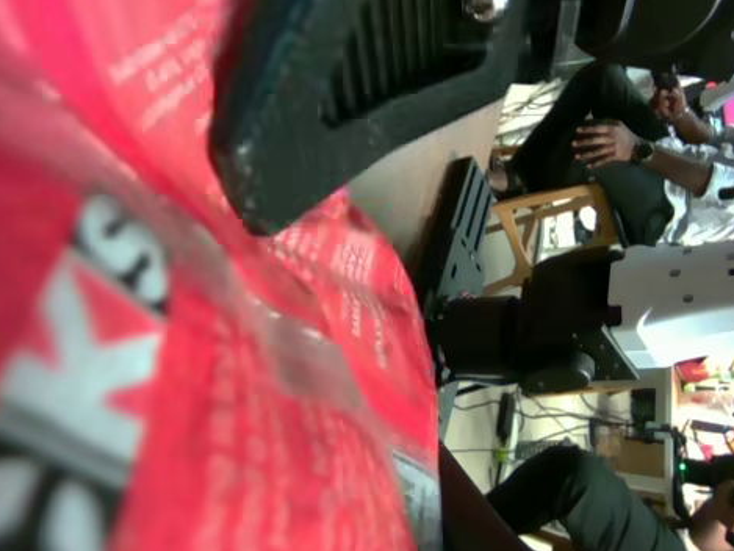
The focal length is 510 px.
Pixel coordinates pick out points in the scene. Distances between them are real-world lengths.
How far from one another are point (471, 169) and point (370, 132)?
1.578 feet

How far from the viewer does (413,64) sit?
0.086 meters

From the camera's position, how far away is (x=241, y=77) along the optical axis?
0.196 feet

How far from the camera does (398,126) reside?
86mm

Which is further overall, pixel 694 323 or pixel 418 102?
pixel 694 323

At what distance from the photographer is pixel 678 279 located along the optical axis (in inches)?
11.25

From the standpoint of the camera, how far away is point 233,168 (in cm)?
6.1

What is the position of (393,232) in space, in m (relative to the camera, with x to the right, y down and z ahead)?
(0.022, -0.037, 0.441)

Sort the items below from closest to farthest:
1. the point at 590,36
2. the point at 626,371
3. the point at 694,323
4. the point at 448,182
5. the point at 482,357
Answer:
the point at 590,36 → the point at 694,323 → the point at 626,371 → the point at 482,357 → the point at 448,182

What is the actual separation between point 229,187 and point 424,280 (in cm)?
38.6

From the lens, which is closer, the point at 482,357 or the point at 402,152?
the point at 482,357

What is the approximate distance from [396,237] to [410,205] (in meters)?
0.043

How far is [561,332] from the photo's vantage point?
1.044 ft

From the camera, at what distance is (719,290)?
271 mm

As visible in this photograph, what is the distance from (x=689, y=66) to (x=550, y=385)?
0.226 meters

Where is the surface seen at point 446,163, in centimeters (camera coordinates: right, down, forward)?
(8.3, -11.8, 53.8)

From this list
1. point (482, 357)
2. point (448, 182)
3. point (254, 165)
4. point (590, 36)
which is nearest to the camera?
point (254, 165)

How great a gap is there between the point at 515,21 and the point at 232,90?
0.069 metres

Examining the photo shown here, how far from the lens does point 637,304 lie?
0.962ft

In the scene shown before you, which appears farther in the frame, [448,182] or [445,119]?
[448,182]

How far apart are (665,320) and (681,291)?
17mm

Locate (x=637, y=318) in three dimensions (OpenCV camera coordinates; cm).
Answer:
(15.1, 2.4, 29.0)

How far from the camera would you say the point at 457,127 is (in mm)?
568
